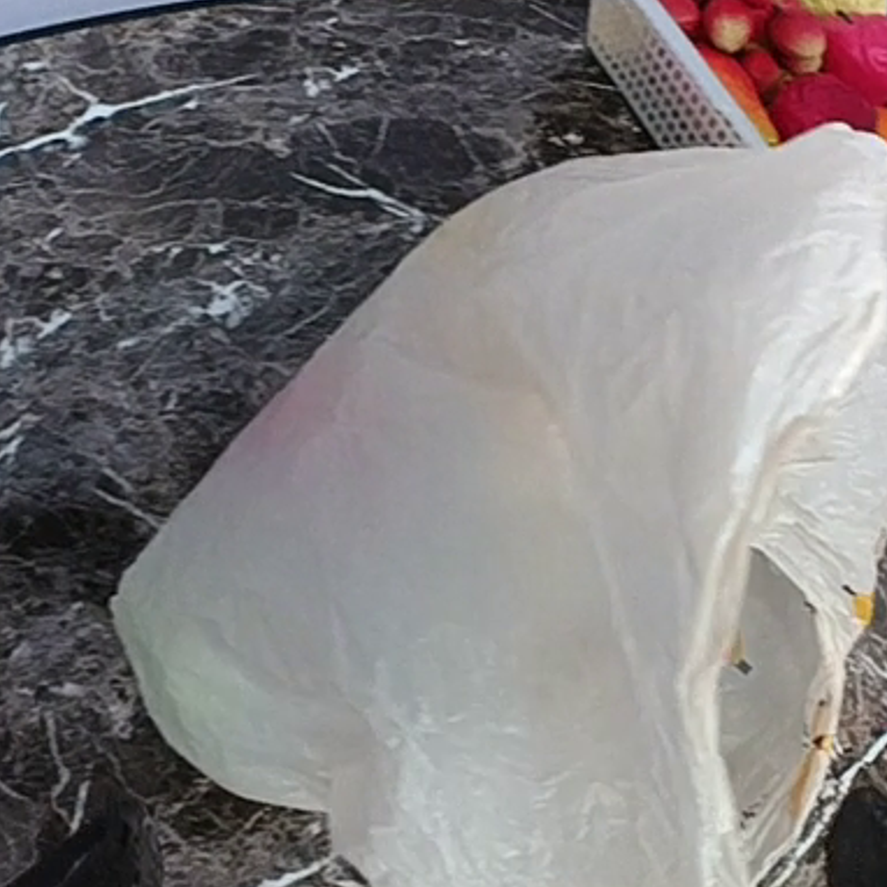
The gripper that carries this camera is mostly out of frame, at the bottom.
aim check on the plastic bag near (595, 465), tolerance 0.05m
Yes.
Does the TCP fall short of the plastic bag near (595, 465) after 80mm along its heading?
Yes.
